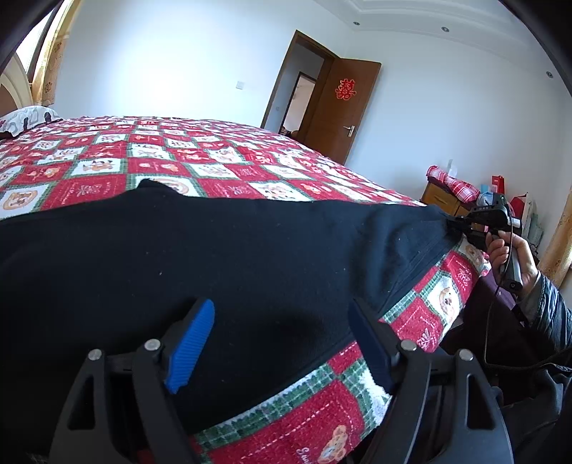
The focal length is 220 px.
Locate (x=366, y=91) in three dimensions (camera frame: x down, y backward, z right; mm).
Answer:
(-1901, -2082, 1086)

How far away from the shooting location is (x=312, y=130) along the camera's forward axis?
111.90 inches

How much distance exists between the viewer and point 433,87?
1471 mm

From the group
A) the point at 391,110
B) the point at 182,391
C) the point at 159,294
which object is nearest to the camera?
the point at 182,391

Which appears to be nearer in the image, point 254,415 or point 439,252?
point 254,415

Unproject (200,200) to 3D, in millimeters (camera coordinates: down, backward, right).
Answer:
(-35, -170, -65)

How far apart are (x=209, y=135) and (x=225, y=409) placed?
783mm

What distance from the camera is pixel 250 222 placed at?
0.594 ft

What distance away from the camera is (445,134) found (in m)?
1.548

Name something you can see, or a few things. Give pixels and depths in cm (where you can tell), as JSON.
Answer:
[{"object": "black pants", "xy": [250, 264], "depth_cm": 15.0}, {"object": "cabinet", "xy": [443, 199], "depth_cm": 134.1}, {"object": "bed", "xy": [214, 157]}]

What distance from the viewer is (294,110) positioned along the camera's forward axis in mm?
4149

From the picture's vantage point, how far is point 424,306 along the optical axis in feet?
0.705

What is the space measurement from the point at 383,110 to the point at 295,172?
2462mm

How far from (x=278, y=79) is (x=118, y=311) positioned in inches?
115.75

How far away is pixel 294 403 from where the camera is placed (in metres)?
0.100

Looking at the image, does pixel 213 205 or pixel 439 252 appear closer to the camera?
pixel 213 205

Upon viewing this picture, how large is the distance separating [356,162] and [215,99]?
1.840 m

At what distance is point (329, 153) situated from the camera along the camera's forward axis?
269.7 centimetres
